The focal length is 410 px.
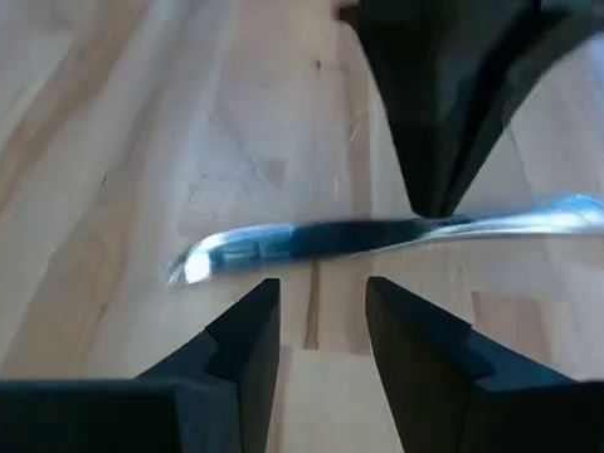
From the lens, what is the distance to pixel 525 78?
13.2cm

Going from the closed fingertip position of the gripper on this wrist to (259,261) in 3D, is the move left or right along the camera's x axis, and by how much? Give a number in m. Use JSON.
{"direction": "left", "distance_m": 0.025}

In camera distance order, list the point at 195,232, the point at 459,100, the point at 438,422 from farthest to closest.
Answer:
1. the point at 195,232
2. the point at 459,100
3. the point at 438,422

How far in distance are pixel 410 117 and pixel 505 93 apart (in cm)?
3.0

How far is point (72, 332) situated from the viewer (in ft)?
0.484

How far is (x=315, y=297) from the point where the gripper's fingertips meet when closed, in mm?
61

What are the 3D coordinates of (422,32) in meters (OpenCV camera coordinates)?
(0.034, -0.055, 0.115)

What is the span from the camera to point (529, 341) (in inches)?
6.77

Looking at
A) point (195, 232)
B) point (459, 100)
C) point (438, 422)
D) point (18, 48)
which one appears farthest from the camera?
point (18, 48)

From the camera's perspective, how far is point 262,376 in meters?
0.068

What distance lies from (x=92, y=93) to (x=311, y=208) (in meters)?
0.136

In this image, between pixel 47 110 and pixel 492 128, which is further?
pixel 47 110

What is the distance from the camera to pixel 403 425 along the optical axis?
0.082 metres

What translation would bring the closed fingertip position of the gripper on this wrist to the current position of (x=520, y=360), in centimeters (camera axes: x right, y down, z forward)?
(2.7, 0.2, -4.5)

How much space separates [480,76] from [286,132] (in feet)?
0.365

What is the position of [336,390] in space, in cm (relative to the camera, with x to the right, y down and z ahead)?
(1.3, 6.0, 15.0)

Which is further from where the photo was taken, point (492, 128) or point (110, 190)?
point (110, 190)

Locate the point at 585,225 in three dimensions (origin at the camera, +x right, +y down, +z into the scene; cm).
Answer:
(14.5, 0.0, 21.2)

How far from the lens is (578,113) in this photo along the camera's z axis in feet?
0.868

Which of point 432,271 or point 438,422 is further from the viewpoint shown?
point 432,271

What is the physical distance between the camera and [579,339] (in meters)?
0.176

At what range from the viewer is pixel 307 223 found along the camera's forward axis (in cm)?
18.9

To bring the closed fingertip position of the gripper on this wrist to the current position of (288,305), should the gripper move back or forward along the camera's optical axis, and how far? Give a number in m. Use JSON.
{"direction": "forward", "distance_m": 0.057}

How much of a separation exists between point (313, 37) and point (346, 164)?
0.113m

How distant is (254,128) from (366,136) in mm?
62

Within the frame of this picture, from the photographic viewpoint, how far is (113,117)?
8.24 inches
